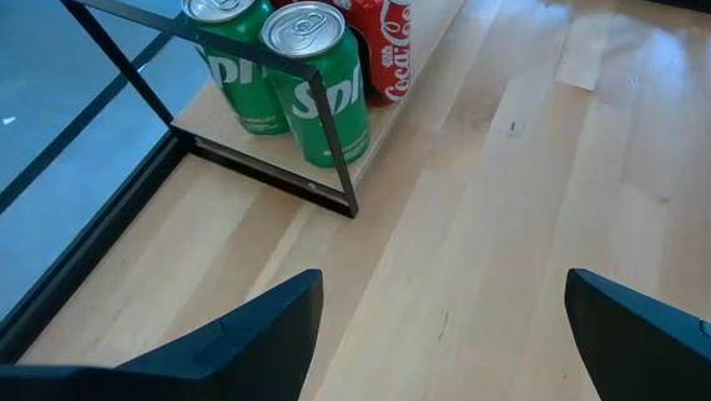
Looking through the camera, which side of the red Coca-Cola can @ (387, 13) does the green can @ (228, 10) not sit on, right or left?
=> right
Suppose the green can @ (228, 10) slid a tiny bit right within the picture. Would its on-screen distance from the red Coca-Cola can @ (387, 13) grow?
=> no
